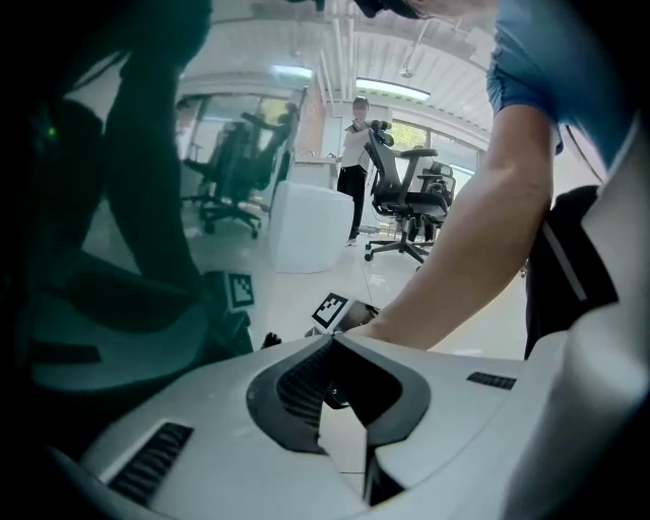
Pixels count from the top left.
In terms of distance to the camera, between pixel (339,146) and pixel (274,311) the larger belongs to pixel (339,146).
Out of pixel (317,198) and pixel (358,166), the one further from the camera is pixel (358,166).
Depth-wise, of pixel (395,257) and pixel (381,119), the nearer is pixel (395,257).
In camera coordinates, pixel (346,121) has a depth of 8.6 feet.
Going straight from pixel (381,119) to pixel (346,121) covers 2.4 feet.
A string stretched from pixel (274,311) to pixel (339,146) would measure 11.0 feet.
